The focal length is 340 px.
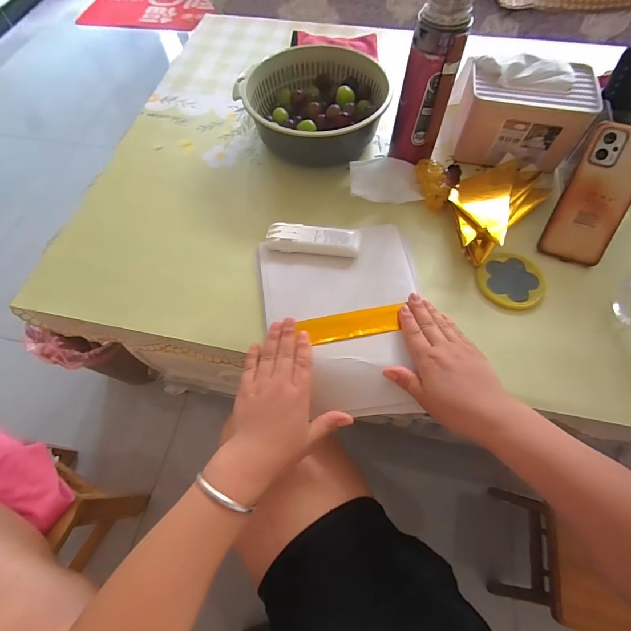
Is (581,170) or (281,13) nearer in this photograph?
(581,170)

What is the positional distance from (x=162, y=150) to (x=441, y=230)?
1.558 feet

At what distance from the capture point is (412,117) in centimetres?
47.9

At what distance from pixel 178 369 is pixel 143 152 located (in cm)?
42.3

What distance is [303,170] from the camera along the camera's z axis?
0.545 meters

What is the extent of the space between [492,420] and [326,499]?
197 mm

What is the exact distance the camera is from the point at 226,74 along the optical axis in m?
0.673

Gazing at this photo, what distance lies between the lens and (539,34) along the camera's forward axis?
3.273 feet

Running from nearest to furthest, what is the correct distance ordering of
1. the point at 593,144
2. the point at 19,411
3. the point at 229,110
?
the point at 593,144
the point at 229,110
the point at 19,411

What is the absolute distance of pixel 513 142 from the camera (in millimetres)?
498

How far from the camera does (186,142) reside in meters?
0.592

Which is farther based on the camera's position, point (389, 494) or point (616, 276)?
point (389, 494)

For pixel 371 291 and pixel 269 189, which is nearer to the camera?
pixel 371 291

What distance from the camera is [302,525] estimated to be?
372mm

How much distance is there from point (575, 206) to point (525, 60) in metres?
0.232

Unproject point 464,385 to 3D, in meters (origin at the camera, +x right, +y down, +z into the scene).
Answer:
(0.148, 0.070, 0.342)

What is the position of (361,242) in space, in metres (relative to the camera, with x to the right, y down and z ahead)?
(0.063, -0.100, 0.472)

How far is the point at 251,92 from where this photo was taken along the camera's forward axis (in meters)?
0.553

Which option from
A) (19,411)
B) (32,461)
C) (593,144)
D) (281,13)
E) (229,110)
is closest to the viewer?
(593,144)

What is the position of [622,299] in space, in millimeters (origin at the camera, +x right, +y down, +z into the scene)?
(388, -21, 434)

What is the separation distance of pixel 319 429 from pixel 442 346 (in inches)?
6.30

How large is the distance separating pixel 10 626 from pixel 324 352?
0.474 metres

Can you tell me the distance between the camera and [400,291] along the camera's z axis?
1.431 feet
